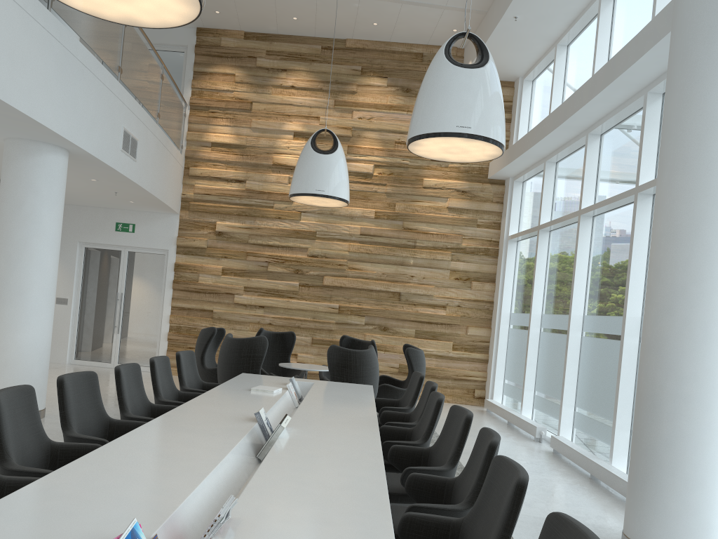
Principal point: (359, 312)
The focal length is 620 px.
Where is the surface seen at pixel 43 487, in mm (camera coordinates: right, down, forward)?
(-1286, 711, 2532)

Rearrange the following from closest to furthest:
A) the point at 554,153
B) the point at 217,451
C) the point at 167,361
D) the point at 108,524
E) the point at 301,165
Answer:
the point at 108,524 < the point at 217,451 < the point at 167,361 < the point at 301,165 < the point at 554,153

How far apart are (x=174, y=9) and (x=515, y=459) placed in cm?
597

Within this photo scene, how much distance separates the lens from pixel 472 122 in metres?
5.16

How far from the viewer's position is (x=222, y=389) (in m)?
5.68

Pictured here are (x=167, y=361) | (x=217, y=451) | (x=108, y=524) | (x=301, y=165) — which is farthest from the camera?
(x=301, y=165)

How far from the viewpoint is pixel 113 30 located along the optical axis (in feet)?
25.3

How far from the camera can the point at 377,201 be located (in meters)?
11.8

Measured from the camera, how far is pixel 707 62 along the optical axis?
4335 millimetres

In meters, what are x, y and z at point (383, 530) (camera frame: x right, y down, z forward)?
(0.09, 0.84, 2.40)

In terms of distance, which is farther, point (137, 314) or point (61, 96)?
point (137, 314)

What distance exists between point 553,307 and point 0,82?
7511 millimetres

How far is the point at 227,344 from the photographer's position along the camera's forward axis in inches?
304

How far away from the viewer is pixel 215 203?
1196cm

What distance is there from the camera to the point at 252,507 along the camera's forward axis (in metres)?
2.54

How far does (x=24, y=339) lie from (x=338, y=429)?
14.4ft

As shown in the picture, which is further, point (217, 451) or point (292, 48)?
point (292, 48)

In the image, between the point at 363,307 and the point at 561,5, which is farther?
the point at 363,307

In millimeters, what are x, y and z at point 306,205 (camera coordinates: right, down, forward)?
(-1010, -2032, 11863)

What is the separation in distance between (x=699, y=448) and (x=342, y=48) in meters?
10.0

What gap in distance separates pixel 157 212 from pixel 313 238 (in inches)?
121

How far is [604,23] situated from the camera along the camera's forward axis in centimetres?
828

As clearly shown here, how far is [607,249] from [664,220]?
11.0 feet
